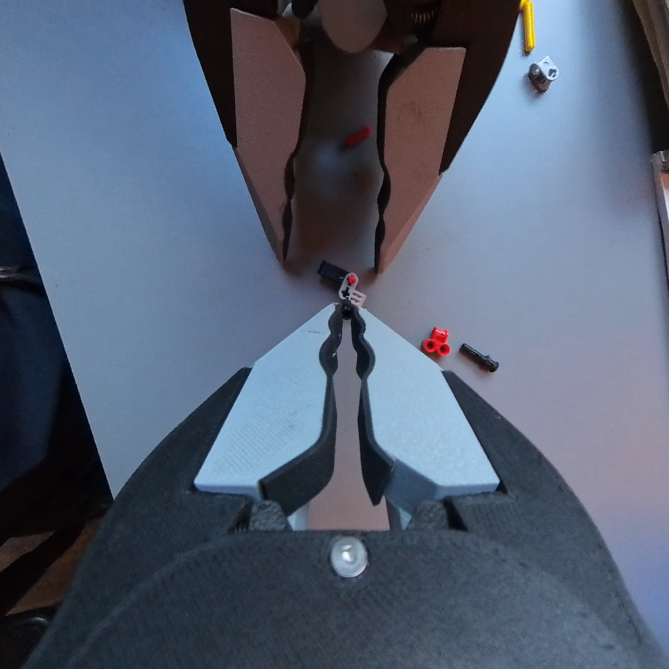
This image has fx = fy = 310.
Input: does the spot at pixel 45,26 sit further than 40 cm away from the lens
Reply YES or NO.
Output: NO
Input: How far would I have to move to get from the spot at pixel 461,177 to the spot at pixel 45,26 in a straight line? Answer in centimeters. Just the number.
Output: 24.6
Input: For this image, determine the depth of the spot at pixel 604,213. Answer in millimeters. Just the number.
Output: 184
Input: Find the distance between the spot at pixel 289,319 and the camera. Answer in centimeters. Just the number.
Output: 19.2
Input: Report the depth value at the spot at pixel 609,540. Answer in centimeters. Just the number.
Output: 19.7
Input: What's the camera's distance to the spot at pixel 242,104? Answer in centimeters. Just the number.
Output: 11.8
